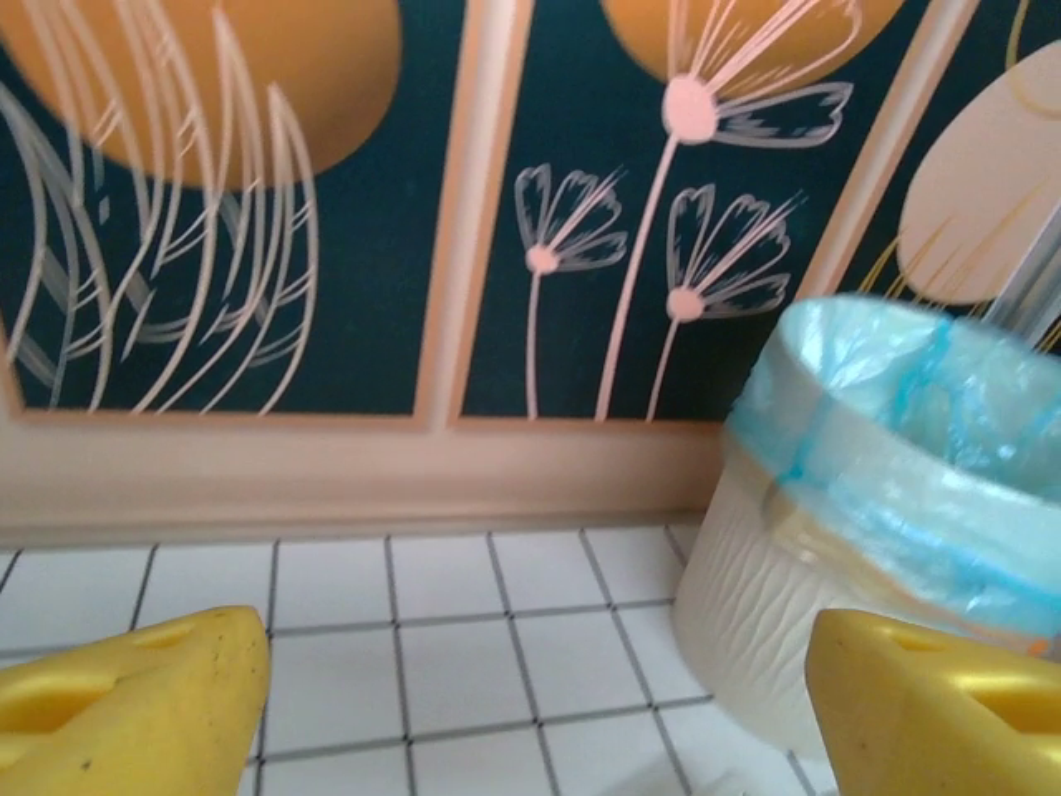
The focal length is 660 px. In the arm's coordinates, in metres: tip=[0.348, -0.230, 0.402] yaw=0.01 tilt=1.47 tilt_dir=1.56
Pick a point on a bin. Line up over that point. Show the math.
Bin: at (862, 531)
Where the gripper would land: below the image
Error right in the image ≈ 0.230 m
Error up in the image ≈ 0.223 m
Image right, in the arm's axes = (cos(yaw), sin(yaw)) = (cos(0.01), sin(0.01)) = (1.000, 0.010)
Image up, in the arm's axes = (-sin(yaw), cos(yaw)) = (-0.010, 1.000)
Move = error right · image right + error up · image up = 0.230 · (1.000, 0.010) + 0.223 · (-0.010, 1.000) = (0.228, 0.225) m
Target = tip + move = (0.348, -0.230) + (0.228, 0.225) = (0.576, -0.005) m
Distance to move = √(0.228² + 0.225²) = 0.320 m
Lined up to begin with (within 0.02 m)? 0.320 ≥ 0.02, so no
